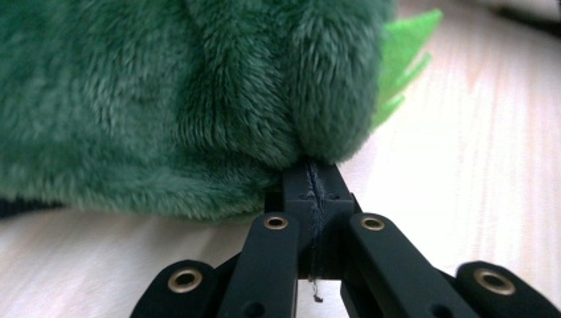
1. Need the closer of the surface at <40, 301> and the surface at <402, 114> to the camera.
The surface at <40, 301>, it seems.
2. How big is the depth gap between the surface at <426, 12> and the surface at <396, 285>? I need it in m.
Around 0.154 metres, I think.
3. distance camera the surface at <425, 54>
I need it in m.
The camera is 0.168 metres from the surface at <425, 54>.
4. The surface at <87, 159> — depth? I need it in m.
Around 0.084 metres.
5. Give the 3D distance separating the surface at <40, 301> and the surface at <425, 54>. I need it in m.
The distance is about 0.211 metres.
